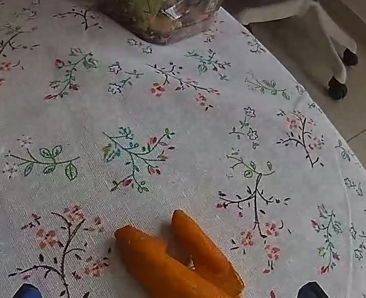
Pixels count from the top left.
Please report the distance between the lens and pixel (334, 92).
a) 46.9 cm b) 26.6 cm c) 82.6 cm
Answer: c
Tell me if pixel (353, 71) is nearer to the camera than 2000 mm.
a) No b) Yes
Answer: b
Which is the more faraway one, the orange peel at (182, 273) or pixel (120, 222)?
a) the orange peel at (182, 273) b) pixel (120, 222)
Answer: b
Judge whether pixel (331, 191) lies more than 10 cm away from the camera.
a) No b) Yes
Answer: b
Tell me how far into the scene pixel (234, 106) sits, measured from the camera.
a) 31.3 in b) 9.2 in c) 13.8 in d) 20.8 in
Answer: b
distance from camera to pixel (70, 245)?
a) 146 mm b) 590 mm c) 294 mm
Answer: a
